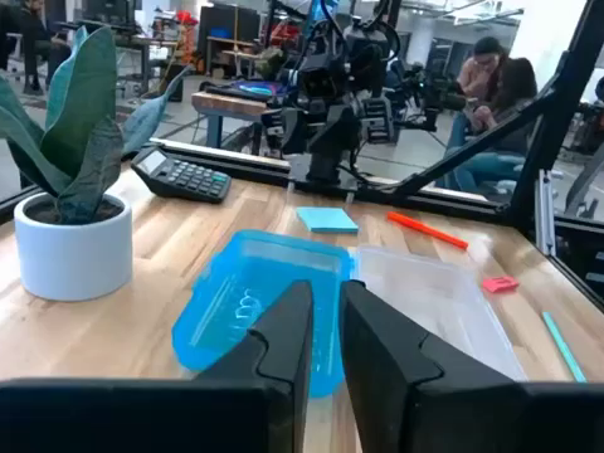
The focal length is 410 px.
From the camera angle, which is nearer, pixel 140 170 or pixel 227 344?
pixel 227 344

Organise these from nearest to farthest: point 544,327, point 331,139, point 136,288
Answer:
point 136,288
point 544,327
point 331,139

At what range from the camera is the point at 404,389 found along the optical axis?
61 millimetres

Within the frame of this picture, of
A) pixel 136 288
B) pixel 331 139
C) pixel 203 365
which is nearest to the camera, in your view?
pixel 203 365

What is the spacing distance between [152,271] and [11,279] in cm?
13.0

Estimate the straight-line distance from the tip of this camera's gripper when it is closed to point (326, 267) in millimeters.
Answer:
383

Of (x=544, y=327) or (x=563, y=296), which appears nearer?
(x=544, y=327)

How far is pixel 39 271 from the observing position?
0.358m

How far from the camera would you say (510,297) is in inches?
20.18

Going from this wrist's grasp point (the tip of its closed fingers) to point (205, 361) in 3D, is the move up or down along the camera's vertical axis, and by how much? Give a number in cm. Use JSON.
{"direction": "down", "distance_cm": 8.7}

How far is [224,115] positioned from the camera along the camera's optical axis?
6.103 feet

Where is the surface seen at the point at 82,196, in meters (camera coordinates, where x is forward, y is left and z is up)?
(0.354, 0.194, 0.026)

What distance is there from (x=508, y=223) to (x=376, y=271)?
16.50 inches

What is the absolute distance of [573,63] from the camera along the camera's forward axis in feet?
2.182

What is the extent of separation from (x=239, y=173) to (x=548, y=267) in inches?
21.82

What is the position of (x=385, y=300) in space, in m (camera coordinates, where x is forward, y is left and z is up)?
(0.460, -0.094, -0.083)

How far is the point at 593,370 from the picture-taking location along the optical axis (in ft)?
1.304

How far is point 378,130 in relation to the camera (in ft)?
1.904

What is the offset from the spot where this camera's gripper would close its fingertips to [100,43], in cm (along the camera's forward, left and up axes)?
(14.8, 13.8, 13.7)

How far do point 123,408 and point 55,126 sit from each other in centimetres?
32.3

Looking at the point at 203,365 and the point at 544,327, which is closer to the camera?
the point at 203,365

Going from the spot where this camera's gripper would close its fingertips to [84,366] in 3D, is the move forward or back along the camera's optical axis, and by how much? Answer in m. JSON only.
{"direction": "forward", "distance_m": 0.193}

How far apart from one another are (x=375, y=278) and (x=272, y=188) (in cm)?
34.6

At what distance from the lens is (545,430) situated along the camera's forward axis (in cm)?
3.7

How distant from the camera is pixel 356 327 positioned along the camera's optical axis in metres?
0.084

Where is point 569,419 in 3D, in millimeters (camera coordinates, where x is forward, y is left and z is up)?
(36, -24, -17)

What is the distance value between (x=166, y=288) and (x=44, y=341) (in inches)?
4.76
